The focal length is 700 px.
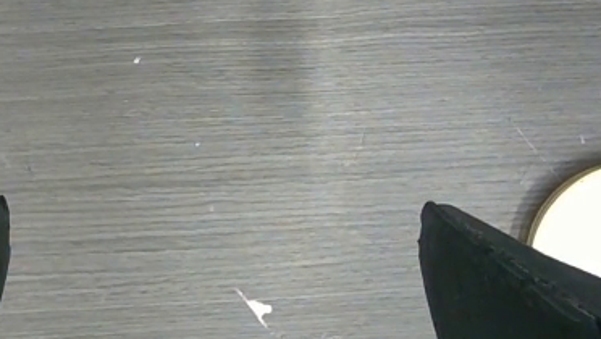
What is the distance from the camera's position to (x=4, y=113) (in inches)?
11.63

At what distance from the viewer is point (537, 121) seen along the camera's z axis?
32.7 centimetres

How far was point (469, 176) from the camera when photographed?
1.079ft

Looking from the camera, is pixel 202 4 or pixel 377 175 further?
pixel 377 175

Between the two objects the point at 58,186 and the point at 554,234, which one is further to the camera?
the point at 554,234

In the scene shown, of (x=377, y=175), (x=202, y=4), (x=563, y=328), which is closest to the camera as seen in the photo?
(x=563, y=328)

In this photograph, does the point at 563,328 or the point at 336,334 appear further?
the point at 336,334

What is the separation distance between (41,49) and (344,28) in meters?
0.133

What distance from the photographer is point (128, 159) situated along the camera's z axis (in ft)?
1.007

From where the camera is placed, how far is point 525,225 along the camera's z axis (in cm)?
33.7

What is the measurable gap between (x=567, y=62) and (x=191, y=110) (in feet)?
0.556

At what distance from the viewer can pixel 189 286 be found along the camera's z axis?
0.323m

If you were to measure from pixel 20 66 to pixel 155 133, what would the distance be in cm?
6.6

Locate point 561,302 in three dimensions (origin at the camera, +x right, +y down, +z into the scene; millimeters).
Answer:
(33, 17, 94)

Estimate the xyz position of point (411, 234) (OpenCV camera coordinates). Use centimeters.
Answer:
(5.0, 3.0, 33.1)

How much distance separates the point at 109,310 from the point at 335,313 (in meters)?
0.106

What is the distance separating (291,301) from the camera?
33.1 cm

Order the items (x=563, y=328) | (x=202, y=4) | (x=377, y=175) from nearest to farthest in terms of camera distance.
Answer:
(x=563, y=328) → (x=202, y=4) → (x=377, y=175)

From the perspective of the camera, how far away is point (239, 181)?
31.6 centimetres

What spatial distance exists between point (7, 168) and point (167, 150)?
0.237ft

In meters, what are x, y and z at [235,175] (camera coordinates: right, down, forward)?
(-0.030, 0.002, 0.315)

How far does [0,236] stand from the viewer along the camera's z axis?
14.1 centimetres

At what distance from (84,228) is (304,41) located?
13.0 cm
